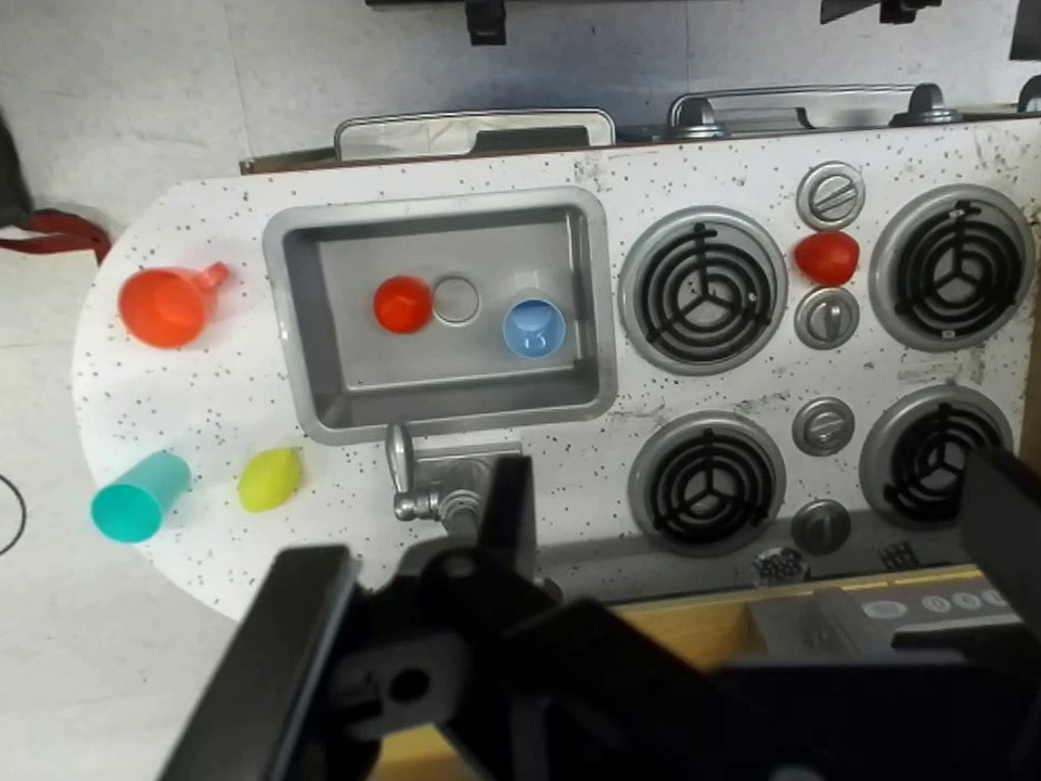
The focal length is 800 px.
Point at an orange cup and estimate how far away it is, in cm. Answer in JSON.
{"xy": [165, 294], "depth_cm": 53.7}
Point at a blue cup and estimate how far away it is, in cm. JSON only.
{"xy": [130, 506], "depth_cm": 55.8}
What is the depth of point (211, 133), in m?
1.04
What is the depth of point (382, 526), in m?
0.63
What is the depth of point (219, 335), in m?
0.60
